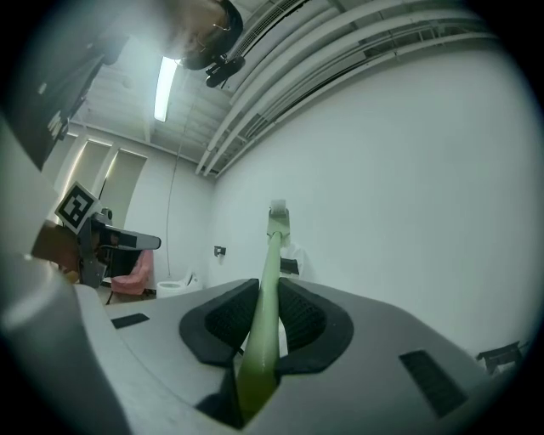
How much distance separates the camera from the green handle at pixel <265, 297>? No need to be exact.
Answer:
10 cm
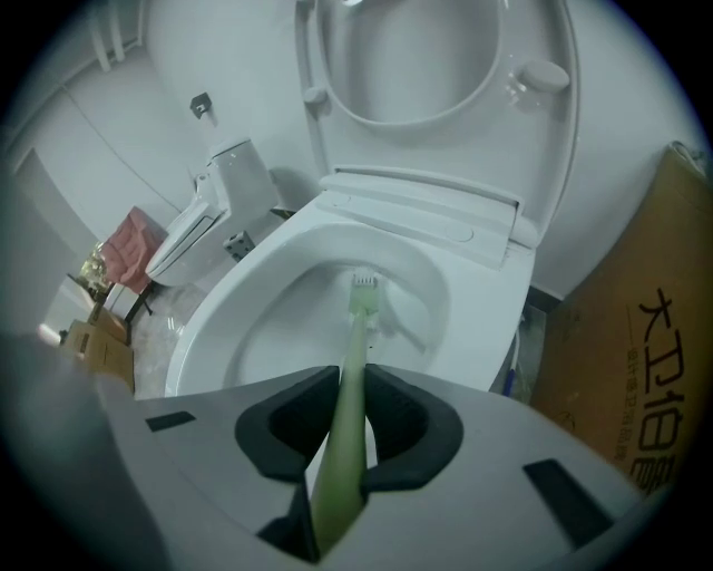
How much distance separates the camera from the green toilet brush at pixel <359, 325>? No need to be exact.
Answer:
15 cm
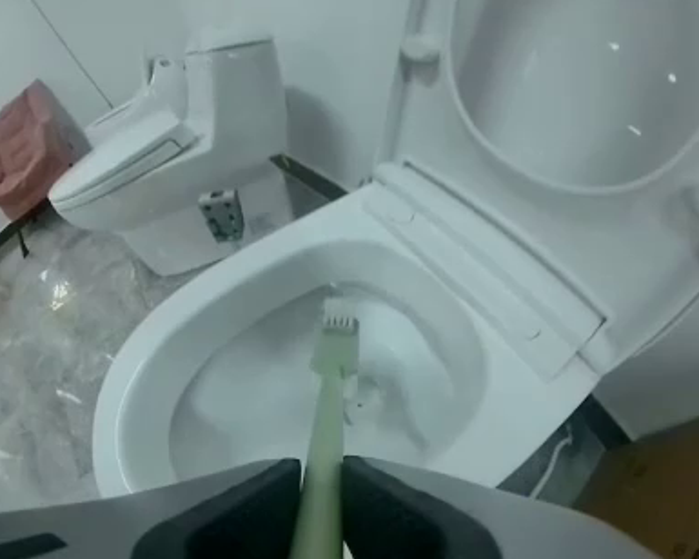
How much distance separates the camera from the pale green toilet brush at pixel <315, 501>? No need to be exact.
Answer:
8 cm
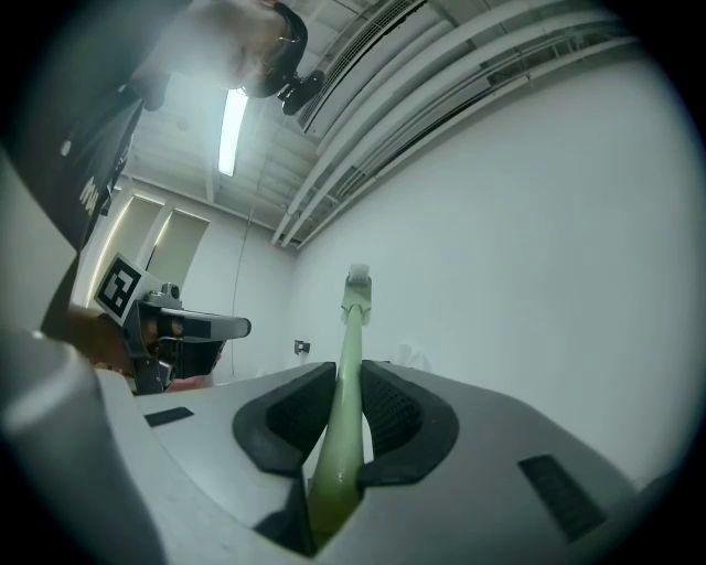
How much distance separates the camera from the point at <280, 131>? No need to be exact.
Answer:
125 cm
